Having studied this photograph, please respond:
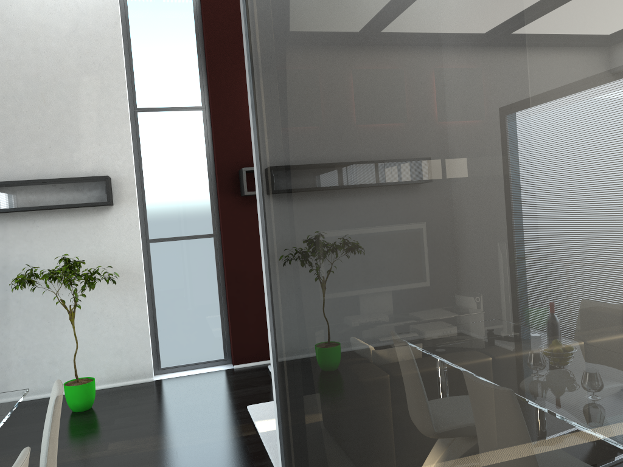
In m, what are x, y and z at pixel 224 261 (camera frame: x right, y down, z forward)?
(-1.00, 0.32, 6.23)

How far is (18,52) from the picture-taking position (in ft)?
18.4

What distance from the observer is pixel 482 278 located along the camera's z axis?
63 centimetres

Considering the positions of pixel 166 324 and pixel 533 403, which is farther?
pixel 166 324

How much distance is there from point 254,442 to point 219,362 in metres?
2.37

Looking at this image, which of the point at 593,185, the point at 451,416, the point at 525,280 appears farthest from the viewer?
the point at 451,416

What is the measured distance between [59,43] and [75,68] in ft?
0.96

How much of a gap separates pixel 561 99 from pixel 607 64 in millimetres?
55

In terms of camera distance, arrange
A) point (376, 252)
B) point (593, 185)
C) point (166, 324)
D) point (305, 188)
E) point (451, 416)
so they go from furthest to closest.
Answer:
point (166, 324) → point (305, 188) → point (376, 252) → point (451, 416) → point (593, 185)

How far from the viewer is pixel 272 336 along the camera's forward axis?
195 centimetres

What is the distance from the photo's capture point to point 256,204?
6306 millimetres

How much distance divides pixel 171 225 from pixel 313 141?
5276 mm

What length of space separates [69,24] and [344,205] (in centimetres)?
579

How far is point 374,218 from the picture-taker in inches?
36.5

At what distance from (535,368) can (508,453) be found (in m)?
0.12

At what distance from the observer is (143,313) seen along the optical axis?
236 inches

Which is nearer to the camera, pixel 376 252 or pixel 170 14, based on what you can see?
pixel 376 252

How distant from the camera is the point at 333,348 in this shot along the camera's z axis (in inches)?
48.6

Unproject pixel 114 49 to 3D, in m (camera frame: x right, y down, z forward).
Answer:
(-2.14, -2.00, 5.86)

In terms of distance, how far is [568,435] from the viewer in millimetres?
510

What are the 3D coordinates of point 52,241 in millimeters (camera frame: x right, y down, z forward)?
(-2751, 81, 5733)

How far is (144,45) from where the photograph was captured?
6151 millimetres

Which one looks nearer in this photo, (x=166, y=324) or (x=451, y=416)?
(x=451, y=416)
